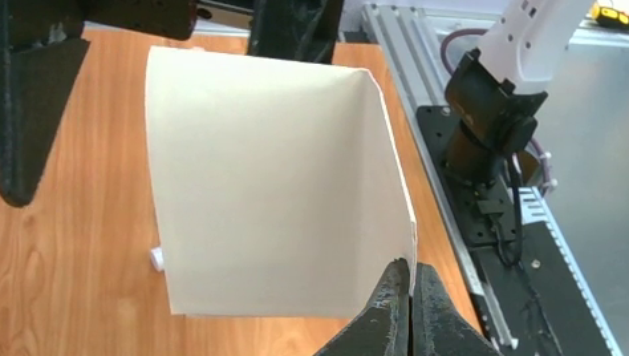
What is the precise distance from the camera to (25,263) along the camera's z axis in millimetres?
494

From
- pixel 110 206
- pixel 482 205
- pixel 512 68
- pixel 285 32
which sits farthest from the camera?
pixel 482 205

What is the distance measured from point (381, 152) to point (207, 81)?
0.052 metres

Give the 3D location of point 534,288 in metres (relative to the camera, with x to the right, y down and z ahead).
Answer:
(0.217, 0.109, 0.536)

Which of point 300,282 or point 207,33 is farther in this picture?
point 207,33

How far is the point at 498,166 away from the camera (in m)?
0.591

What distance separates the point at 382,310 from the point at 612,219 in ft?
1.996

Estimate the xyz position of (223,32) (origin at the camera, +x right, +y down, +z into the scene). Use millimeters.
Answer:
(-102, -170, 713)

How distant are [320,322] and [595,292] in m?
0.286

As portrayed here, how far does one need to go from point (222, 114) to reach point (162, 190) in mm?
31

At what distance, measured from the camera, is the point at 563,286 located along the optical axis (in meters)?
0.542

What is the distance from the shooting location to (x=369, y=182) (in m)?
0.169

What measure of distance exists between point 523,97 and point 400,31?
12.69 inches

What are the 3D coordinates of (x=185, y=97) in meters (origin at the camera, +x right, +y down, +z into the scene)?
(-0.035, -0.022, 0.170)

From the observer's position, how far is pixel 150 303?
0.483 metres

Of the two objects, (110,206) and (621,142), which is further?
(621,142)

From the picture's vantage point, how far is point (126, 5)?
22.2 centimetres

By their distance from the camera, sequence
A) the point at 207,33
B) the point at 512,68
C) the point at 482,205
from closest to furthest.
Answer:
the point at 512,68
the point at 482,205
the point at 207,33

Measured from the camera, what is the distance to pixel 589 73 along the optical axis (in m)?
0.802

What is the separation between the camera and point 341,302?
192 mm

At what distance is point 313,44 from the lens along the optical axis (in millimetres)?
189

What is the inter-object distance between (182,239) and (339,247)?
4.9 cm
